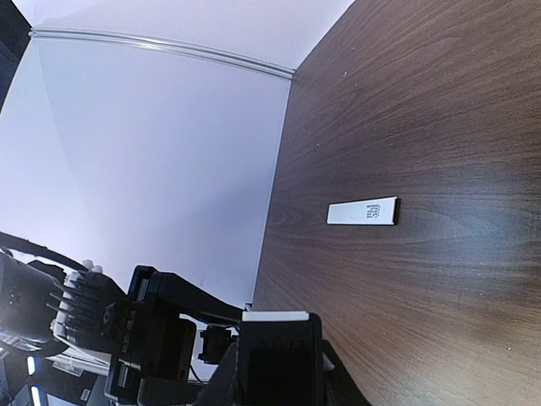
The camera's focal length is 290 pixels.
* **shallower of point (259,36) and point (337,90):** Point (337,90)
* **camera depth of point (215,167):** 79.8 cm
* **nearest to cam (point (261,139)|point (505,339)):** Point (505,339)
* **nearest to cam (point (478,41)|point (347,245)):** Point (478,41)
